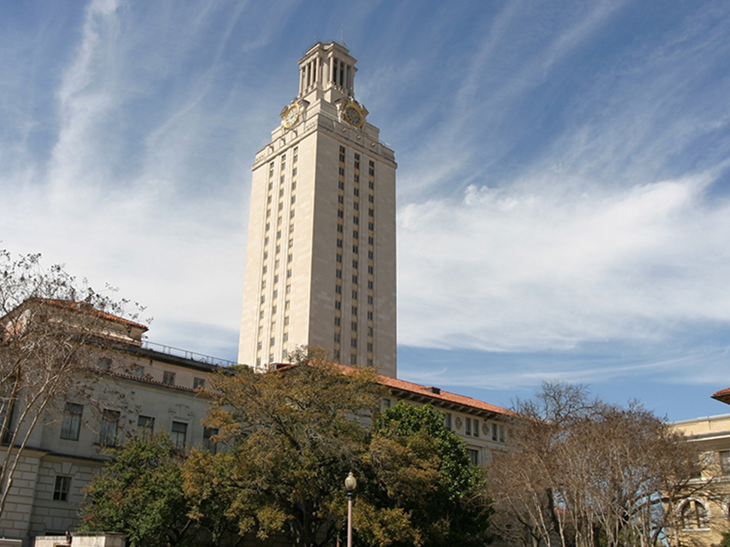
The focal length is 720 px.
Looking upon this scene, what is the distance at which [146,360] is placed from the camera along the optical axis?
170 feet

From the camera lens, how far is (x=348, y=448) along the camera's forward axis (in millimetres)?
36317

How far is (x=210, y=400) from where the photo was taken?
4708cm

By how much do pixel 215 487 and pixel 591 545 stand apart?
1875 centimetres

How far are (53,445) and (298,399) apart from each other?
16744mm

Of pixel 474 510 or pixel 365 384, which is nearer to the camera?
pixel 365 384

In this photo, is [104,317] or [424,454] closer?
[104,317]

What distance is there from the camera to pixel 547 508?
4703 cm

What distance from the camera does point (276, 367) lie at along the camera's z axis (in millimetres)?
56766

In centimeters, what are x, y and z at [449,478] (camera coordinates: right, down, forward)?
(521, 1276, 4515)

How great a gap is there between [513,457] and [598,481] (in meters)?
11.1

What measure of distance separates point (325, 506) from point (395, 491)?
12.5 feet

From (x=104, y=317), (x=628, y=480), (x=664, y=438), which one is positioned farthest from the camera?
(x=664, y=438)

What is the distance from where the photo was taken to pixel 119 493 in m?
37.1

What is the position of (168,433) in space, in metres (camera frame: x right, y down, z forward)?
(-12.22, 9.97, 44.07)

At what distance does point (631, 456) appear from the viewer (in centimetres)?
3723

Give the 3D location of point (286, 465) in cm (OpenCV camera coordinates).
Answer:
(-400, 980, 3652)

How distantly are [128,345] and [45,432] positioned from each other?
769 centimetres

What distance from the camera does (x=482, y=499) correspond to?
4763 cm

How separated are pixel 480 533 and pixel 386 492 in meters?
11.9

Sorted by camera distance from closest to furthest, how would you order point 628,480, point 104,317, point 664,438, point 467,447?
point 104,317 → point 628,480 → point 664,438 → point 467,447

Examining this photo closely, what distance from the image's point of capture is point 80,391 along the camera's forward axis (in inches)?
1015

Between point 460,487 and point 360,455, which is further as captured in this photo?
point 460,487
